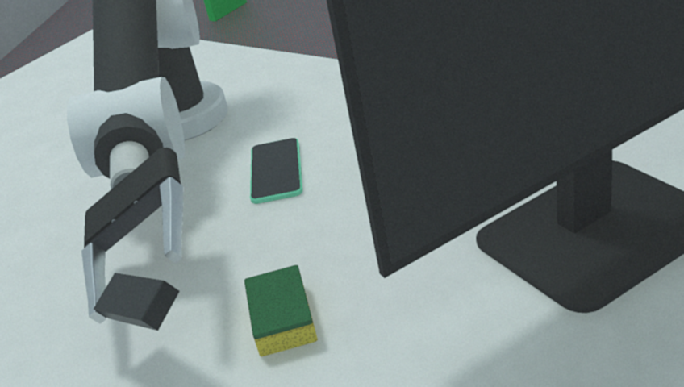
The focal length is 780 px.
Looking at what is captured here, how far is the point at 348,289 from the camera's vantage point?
2.725ft

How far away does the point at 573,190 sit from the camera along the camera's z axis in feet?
2.61

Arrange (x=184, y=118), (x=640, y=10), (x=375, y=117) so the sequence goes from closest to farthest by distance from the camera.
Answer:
(x=375, y=117)
(x=640, y=10)
(x=184, y=118)

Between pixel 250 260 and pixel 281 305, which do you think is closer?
pixel 281 305

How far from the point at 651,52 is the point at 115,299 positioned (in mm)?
572

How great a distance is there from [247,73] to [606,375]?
85.0 cm

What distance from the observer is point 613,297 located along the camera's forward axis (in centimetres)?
74.5

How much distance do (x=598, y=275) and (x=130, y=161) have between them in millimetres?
533

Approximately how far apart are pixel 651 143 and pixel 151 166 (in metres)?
0.60

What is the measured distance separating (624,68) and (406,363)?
34.8 centimetres

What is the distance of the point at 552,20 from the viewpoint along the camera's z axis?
26.14 inches

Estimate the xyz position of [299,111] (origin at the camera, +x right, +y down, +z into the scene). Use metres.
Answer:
(-0.065, -0.125, 1.188)

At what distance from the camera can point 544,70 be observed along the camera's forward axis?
26.94 inches

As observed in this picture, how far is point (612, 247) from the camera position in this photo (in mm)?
797

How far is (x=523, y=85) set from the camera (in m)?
0.68

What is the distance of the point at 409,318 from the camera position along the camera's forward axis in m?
0.78

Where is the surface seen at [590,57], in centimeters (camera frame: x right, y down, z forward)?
(22.6, -12.4, 70.9)

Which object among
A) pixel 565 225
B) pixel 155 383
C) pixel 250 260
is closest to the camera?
pixel 155 383

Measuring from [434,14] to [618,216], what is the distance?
14.53 inches

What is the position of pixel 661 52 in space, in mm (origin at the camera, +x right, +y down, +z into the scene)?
(314, -138, 763)

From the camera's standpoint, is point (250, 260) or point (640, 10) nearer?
point (640, 10)

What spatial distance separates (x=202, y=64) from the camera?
1.40 meters
